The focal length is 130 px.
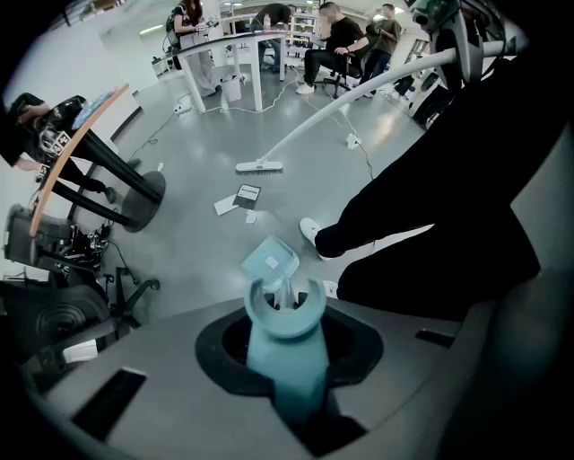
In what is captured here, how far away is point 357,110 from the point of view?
4.234 feet

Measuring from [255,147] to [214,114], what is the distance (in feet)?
2.73

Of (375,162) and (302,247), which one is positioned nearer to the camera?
(302,247)

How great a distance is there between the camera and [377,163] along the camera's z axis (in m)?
1.06

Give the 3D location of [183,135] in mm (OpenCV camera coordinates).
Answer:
(-1108, -996, 1057)

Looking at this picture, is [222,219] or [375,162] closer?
[222,219]

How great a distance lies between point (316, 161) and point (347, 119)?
0.84 metres

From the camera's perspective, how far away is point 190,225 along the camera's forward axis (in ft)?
2.69

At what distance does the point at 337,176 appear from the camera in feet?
3.24

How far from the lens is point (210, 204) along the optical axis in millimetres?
870

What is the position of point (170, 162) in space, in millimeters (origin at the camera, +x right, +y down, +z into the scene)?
(-1092, -624, 959)

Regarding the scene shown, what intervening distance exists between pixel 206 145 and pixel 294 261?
49.66 inches

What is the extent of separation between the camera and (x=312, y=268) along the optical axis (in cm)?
80.5

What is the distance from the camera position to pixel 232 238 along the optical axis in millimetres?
819

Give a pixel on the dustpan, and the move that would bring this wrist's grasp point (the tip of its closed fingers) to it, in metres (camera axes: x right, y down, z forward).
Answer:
[269, 262], offset (-0.114, 0.147, 0.666)

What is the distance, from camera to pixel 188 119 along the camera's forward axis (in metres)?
1.14

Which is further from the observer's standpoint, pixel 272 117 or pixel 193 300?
pixel 272 117

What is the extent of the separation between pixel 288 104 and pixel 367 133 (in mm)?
941
